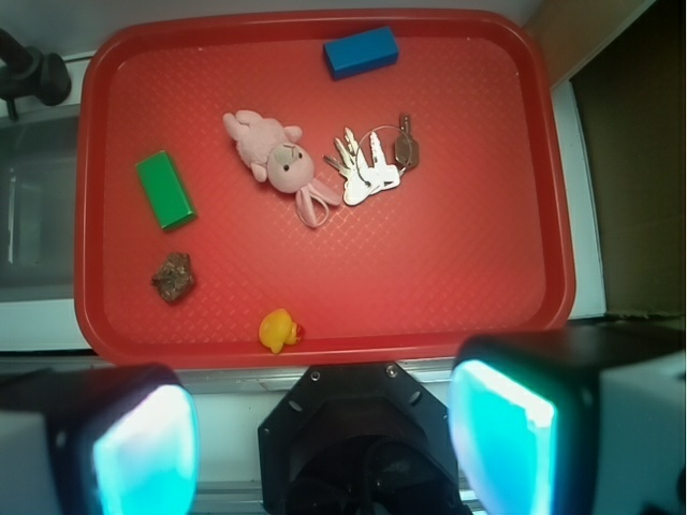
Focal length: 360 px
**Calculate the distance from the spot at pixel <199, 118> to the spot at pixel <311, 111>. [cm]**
9.8 centimeters

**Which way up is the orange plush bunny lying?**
The plush bunny is pink, not orange.

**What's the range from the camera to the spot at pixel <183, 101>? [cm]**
30.2 centimeters

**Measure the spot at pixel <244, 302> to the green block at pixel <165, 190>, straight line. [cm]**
11.2 centimeters

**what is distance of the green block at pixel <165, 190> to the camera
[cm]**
28.6 centimeters

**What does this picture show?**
A robot gripper's view of a red tray holding a pink plush bunny, a bunch of keys, a blue block, a green block, a small yellow rubber duck and a crumpled brown lump.

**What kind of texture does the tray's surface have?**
It has a fine, raised, repeating pattern pressed into it.

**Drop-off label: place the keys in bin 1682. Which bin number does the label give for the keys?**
The label says the keys go in bin 1682.

